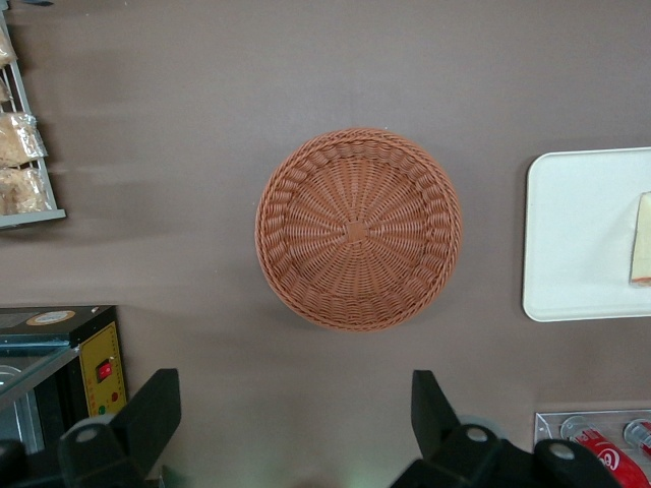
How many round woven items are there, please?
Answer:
Just one
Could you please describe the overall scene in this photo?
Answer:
A round, woven brown basket sits in the middle of a plain grey-brown surface. Around it are a rack of clear-wrapped items, a black and yellow appliance, a white tray holding a pale piece of food, and red cans in a clear container. Dark gripper parts are visible along the bottom edge.
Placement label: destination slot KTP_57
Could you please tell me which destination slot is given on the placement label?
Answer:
KTP_57
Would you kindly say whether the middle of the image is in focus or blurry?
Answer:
It is in focus
I'd like the distance from the camera to the point at column 358, row 230. Tell me briefly.
Answer:
Maybe 60.1 centimeters.
